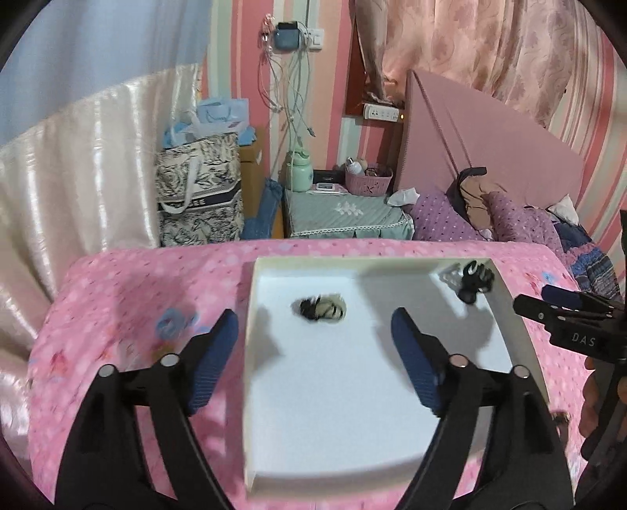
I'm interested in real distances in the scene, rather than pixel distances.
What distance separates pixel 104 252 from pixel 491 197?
124.7 cm

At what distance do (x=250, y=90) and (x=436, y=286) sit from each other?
0.90 meters

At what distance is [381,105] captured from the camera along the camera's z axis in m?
0.83

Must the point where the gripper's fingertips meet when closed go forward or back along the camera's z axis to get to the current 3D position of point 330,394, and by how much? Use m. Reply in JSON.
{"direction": "forward", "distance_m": 0.062}

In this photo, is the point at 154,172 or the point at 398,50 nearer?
the point at 154,172

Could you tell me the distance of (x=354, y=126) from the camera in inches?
35.53

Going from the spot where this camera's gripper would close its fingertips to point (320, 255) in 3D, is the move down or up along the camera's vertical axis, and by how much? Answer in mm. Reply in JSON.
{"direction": "up", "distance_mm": 28}

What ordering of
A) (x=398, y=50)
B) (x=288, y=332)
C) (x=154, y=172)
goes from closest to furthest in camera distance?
(x=288, y=332)
(x=154, y=172)
(x=398, y=50)

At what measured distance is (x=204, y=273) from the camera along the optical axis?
26.4 centimetres

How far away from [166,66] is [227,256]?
1.835 feet

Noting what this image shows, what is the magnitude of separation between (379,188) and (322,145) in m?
0.30

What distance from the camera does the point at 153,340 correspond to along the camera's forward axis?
19.0 centimetres

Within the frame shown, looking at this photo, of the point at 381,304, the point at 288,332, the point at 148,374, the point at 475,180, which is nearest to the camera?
the point at 148,374

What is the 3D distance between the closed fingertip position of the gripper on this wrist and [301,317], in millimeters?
123

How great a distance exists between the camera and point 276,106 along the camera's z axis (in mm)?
814

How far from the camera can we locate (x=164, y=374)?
64mm

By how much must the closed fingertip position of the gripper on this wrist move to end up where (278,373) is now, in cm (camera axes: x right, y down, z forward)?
(-3.2, 8.0, 7.3)

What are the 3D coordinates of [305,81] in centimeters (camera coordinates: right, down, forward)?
(-3.0, -63.2, 75.0)

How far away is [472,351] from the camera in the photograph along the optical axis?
22.3 centimetres

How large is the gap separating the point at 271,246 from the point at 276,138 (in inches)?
29.42

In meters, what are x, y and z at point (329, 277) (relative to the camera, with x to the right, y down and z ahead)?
(0.020, 0.032, 0.285)

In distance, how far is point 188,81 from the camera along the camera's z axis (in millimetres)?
656

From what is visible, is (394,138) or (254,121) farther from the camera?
(394,138)

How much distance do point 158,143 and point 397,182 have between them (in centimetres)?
87.8

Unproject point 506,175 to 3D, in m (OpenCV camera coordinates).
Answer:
(1.033, -0.397, 0.938)

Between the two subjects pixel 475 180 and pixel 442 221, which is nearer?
pixel 442 221

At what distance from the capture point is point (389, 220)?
2.905 feet
